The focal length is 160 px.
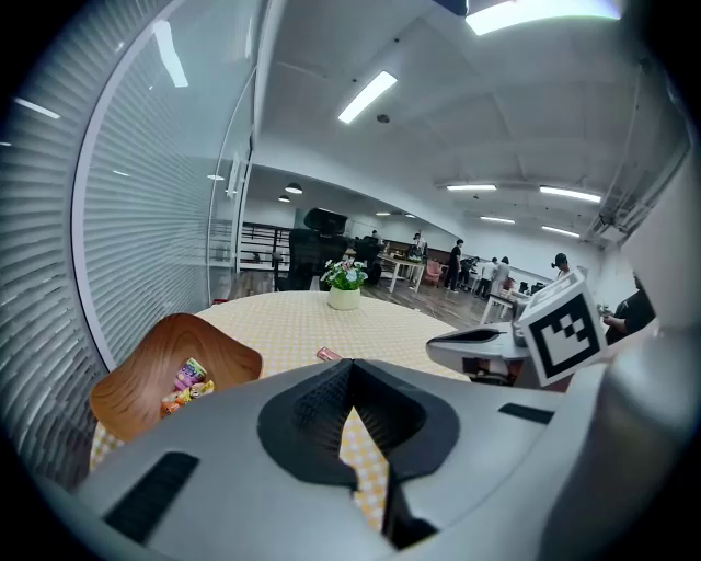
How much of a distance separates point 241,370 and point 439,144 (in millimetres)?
4543

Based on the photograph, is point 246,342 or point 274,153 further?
point 274,153

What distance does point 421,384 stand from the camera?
2.73 inches

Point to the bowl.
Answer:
(131, 377)

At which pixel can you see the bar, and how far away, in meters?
(328,354), 0.346 meters

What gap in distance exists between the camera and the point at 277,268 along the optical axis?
4.680 feet

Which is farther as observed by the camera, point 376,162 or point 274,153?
point 376,162

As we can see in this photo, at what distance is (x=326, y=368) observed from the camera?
90 mm

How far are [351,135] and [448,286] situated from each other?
5.044 m

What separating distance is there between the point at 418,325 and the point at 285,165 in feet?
11.221

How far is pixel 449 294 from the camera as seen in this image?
4.267 meters

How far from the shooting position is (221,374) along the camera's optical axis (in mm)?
214

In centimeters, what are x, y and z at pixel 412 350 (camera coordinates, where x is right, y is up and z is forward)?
(17.5, -19.9, 43.3)

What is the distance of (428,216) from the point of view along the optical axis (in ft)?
14.808

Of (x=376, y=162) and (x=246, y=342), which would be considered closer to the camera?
(x=246, y=342)

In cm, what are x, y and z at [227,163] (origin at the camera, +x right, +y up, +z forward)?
(-104.8, 99.1, 104.3)

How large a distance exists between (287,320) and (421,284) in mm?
4906

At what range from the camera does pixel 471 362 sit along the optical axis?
0.141m

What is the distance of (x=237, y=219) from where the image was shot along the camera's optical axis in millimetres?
2079
